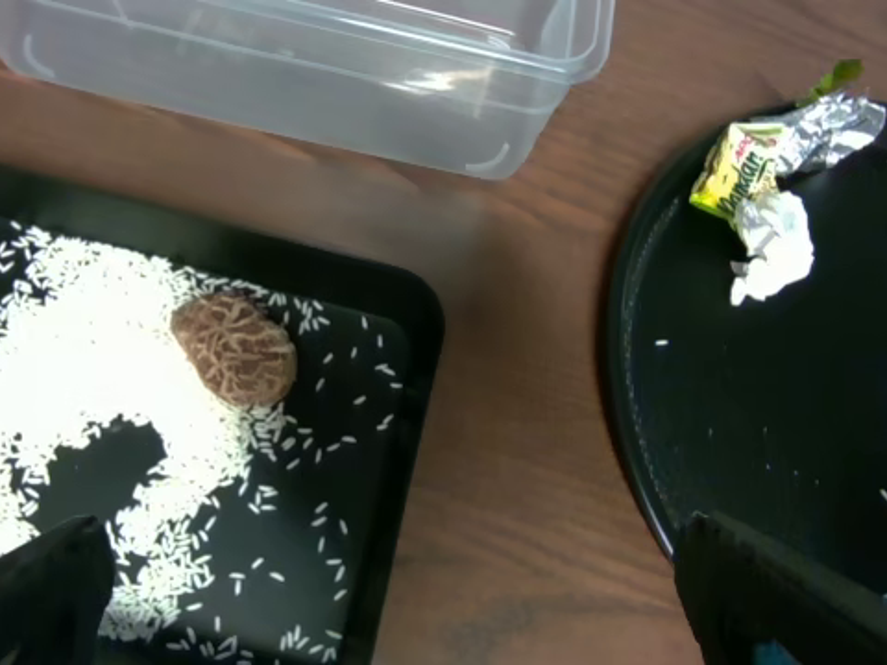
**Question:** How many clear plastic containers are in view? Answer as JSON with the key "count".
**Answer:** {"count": 1}

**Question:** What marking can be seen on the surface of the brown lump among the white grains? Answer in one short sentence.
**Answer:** It is covered in pale, branching lines.

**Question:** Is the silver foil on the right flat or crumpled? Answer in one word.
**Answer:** Crumpled

**Question:** need to line up on the yellow wrapper at (732, 170), how much each way
Measure in centimeters. Number only. Use signs: + is right and down.
**Answer:** [18.4, -0.9]

